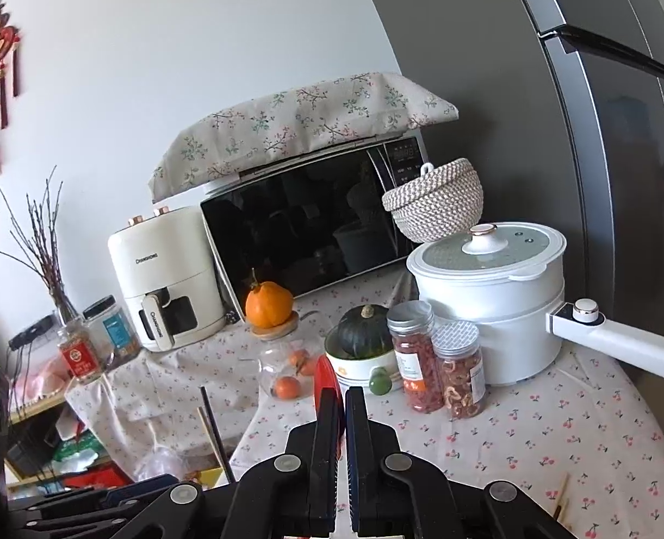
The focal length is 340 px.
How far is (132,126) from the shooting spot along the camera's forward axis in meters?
0.78

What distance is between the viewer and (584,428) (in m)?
0.28

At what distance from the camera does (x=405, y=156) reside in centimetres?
63.6

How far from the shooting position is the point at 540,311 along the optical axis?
353 mm

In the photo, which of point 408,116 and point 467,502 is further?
point 408,116

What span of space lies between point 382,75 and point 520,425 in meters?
0.64

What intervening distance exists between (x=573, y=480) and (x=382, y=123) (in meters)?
0.63

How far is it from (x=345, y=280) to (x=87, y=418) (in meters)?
0.73

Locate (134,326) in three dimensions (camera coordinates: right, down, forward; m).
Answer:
(-0.479, 0.124, 0.702)

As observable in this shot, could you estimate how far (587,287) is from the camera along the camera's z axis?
1.688 ft

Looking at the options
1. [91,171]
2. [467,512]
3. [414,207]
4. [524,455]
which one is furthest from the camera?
[91,171]

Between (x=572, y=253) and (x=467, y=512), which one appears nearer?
(x=467, y=512)

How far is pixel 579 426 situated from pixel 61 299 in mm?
1195

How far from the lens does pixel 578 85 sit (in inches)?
14.72

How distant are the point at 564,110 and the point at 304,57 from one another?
0.72 metres

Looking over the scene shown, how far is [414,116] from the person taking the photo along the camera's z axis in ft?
1.94

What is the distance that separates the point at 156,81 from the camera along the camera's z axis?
0.77 metres

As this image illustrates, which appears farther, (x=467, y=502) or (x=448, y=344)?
(x=448, y=344)

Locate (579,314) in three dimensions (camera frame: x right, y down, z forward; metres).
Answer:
(0.290, 0.043, 0.312)

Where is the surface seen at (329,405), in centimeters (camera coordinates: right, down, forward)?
(-0.1, 4.5, 10.4)

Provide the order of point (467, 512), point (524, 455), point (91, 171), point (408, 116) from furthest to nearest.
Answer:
point (91, 171) → point (408, 116) → point (524, 455) → point (467, 512)

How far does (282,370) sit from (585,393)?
1.555 ft

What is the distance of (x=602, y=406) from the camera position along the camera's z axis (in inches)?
11.50
